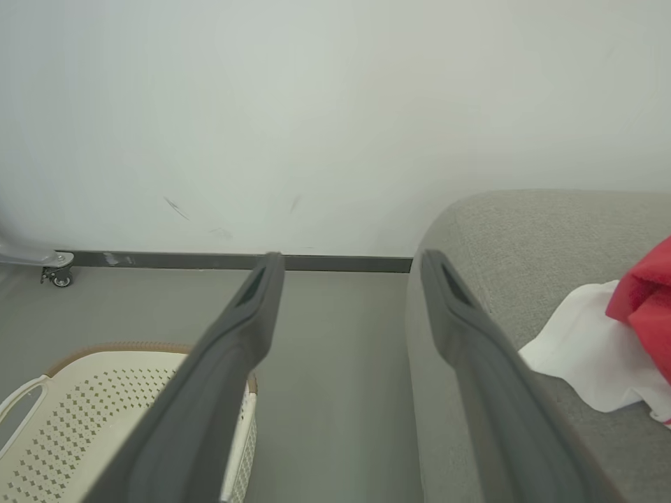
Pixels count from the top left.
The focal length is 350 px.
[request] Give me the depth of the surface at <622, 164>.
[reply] Around 60.6 cm
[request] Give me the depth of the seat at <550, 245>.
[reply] Around 31.6 cm
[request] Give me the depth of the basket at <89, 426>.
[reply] Around 48.7 cm
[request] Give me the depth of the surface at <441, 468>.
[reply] Around 29.3 cm
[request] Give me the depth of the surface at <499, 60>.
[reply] Around 51.2 cm
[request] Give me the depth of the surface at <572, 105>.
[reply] Around 54.8 cm
